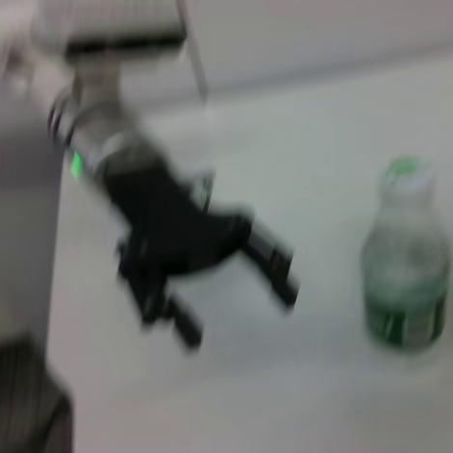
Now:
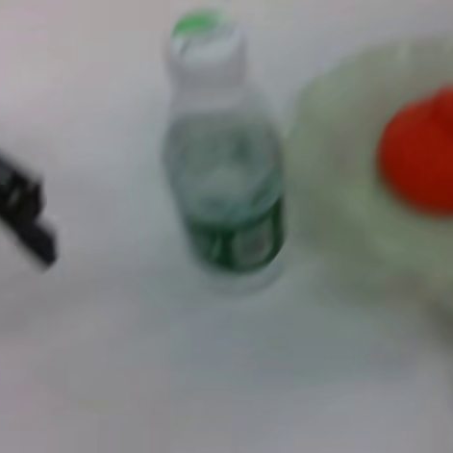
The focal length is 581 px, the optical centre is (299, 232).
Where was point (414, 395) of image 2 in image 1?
out of view
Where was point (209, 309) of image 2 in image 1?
[376, 379]
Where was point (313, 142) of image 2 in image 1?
out of view
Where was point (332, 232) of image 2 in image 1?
out of view
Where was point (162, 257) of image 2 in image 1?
[344, 334]
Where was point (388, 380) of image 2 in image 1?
out of view
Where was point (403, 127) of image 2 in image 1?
out of view
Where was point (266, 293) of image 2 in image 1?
[423, 376]
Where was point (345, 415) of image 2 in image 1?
out of view
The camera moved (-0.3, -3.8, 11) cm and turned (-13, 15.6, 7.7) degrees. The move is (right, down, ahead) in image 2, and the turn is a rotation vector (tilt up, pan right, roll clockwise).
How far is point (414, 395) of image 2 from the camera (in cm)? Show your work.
Match in image 1: out of view, so can't triangulate
Estimated depth: about 32.4 cm
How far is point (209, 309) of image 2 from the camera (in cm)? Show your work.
Match in image 1: (376, 379)
Lens distortion: small
With the camera's turn undone = (376, 379) rotated by (13, -15.6, -7.7) degrees = (226, 243)
Disparity in y = 243 - 309 = -66 px
Pixels from centre = 243 - 232 = 11 px
Depth = (focal length * move down - pixels from centre * move ahead) / disparity = (581 * (-3.8) - 11 * 11) / (-66) = (-2207.8 - 121) / (-66) = -2328.8 / (-66) = 35.3 cm
